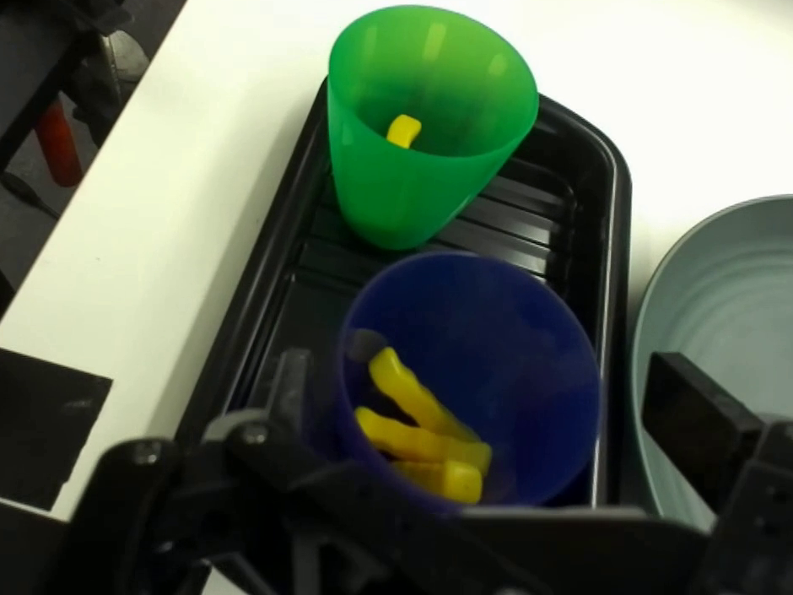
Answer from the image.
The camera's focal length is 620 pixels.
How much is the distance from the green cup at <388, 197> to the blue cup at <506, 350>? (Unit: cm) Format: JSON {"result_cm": 7}
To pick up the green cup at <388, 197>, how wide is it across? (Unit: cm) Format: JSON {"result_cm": 7}
